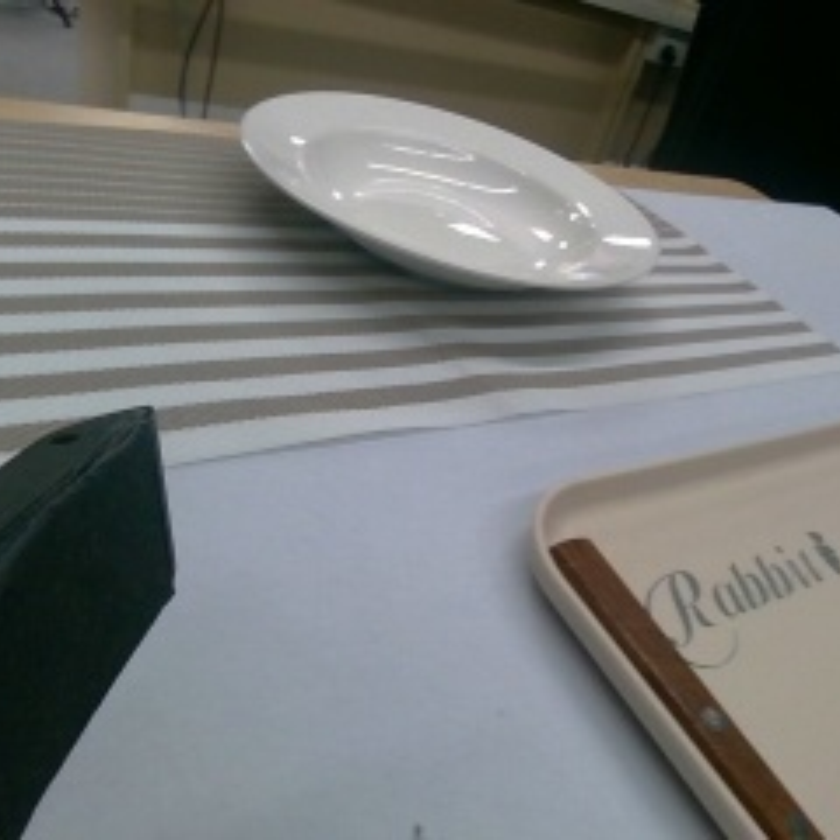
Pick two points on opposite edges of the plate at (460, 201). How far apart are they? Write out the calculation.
Physical size: about 20.0 cm
Opposite edges: (243, 128), (651, 264)
Size in pixels = sqrt((651 - 243)^2 + (264 - 128)^2) = 430 px
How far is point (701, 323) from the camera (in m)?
0.414
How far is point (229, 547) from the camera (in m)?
0.199
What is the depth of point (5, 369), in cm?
22.6
